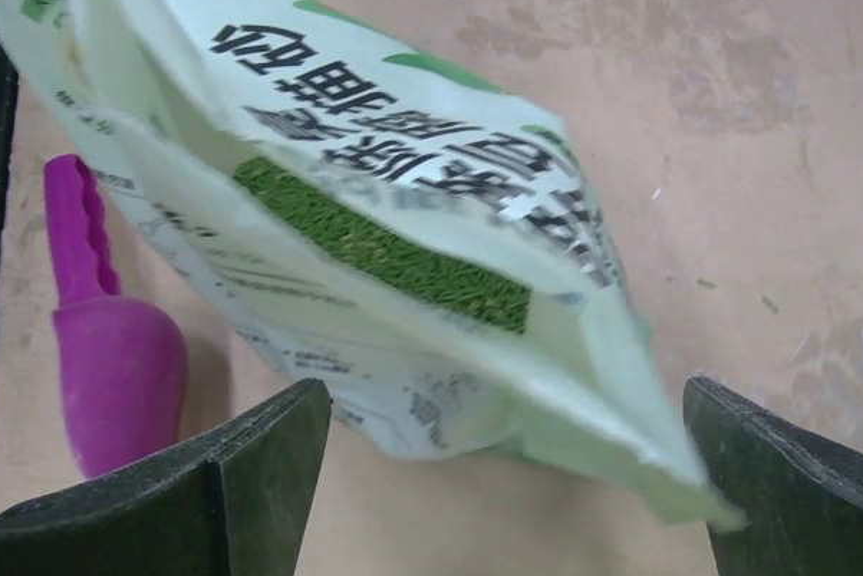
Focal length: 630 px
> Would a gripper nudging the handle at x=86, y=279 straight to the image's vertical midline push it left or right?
right
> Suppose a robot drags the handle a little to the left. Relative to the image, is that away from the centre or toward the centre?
away from the centre
